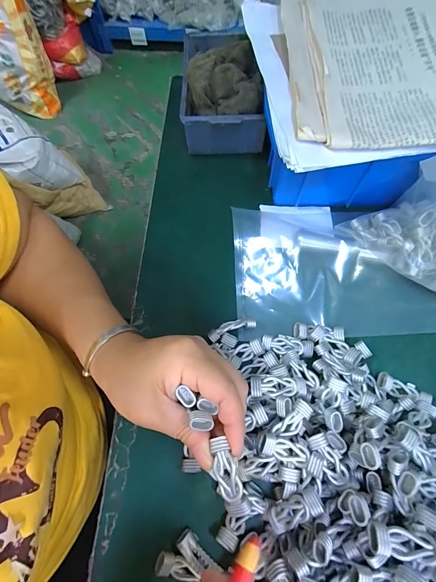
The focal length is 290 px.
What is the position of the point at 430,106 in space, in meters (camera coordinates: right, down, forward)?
(0.174, -0.152, 0.239)

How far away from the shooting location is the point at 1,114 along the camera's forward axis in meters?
1.098

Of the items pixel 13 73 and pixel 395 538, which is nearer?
pixel 395 538

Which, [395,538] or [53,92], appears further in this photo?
[53,92]

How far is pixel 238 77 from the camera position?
32.0 centimetres

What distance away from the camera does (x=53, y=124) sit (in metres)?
1.625

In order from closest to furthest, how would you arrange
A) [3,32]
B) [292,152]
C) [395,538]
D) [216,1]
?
[395,538] < [292,152] < [216,1] < [3,32]

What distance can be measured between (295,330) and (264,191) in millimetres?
163

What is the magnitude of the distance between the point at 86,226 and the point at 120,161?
39.4cm

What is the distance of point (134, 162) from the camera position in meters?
1.384

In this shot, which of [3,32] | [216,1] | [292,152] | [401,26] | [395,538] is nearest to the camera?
[395,538]

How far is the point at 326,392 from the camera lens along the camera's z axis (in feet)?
0.747

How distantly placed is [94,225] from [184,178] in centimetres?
107.4

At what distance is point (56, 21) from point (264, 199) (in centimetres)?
229.3

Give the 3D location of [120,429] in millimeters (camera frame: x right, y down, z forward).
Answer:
(-84, 119, 250)

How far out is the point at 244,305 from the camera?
0.283m

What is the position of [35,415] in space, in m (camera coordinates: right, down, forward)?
(-0.119, 0.081, 0.189)

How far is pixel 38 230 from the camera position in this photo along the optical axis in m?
0.273

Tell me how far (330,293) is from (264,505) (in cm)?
18.9

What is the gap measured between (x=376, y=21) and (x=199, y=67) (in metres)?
0.176

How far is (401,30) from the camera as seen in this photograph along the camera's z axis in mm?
270

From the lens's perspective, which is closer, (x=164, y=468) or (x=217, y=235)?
(x=164, y=468)

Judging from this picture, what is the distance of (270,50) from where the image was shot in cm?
28.0
